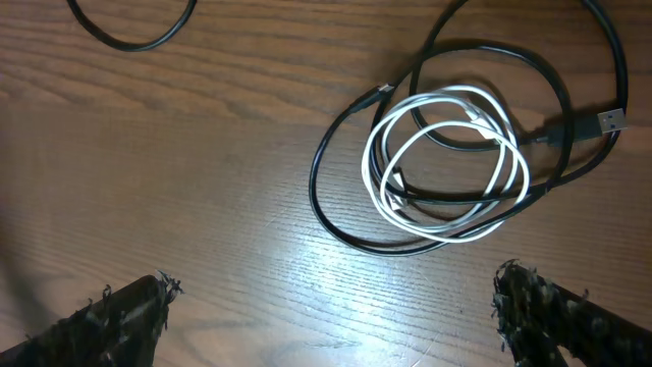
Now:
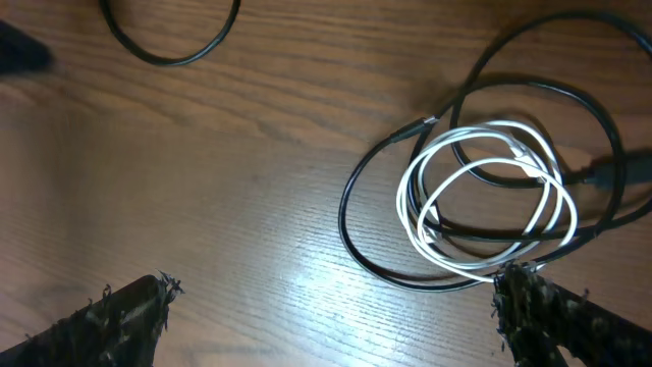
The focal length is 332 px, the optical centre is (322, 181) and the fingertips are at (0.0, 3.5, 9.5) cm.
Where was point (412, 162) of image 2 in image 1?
[372, 131]
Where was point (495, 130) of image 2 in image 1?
[451, 96]
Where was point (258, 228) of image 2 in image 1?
[234, 206]
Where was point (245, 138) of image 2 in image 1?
[215, 118]
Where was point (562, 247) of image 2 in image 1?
[516, 204]
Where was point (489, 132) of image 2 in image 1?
[445, 97]
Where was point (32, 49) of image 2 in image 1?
out of view
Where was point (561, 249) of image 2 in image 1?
[516, 206]
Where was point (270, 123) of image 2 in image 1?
[238, 102]
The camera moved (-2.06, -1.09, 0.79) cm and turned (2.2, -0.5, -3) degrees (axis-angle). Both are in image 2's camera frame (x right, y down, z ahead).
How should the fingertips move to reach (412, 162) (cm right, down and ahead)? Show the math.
Match in image 1: (372, 131)
Lens distortion: small
Without the rotation = (372, 131) rotated by (-2.2, 0.5, 3) degrees = (377, 147)
Disparity in x = 377 - 412 = -35 px
Pixels from centre = 377 - 322 = 55 px
Depth = (focal length × move right - pixels from centre × move ahead) / disparity = (332 × (-2.06) - 55 × 0.79) / (-35) = (-683.92 - 43.45) / (-35) = -727.37 / (-35) = 20.8 cm
Right of the camera = (x - centre x) × depth / focal length = (412 - 322) × 20.8 / 332 = 5.6 cm
Down from the camera = (y - centre y) × depth / focal length = (162 - 181) × 20.8 / 332 = -1.2 cm
From the fingertips = (right, down, depth) - fingertips = (5.6, -1.2, 20.8) - (0.0, 3.5, 9.5) = (5.6, -4.7, 11.3) cm
Between the fingers? no
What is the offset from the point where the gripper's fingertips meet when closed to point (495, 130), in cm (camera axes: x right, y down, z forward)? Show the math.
Match in image 1: (451, 96)
Lens distortion: small
Without the rotation = (451, 96) rotated by (-2.2, 0.5, 3) degrees = (457, 116)
Disparity in x = 457 - 495 = -38 px
Pixels from centre = 457 - 322 = 135 px
Depth = (focal length × move right - pixels from centre × move ahead) / disparity = (332 × (-2.06) - 135 × 0.79) / (-38) = (-683.92 - 106.65) / (-38) = -790.57 / (-38) = 20.8 cm
Right of the camera = (x - centre x) × depth / focal length = (495 - 322) × 20.8 / 332 = 10.8 cm
Down from the camera = (y - centre y) × depth / focal length = (130 - 181) × 20.8 / 332 = -3.2 cm
From the fingertips = (right, down, depth) - fingertips = (10.8, -3.2, 20.8) - (0.0, 3.5, 9.5) = (10.8, -6.7, 11.3) cm
Between the fingers? no
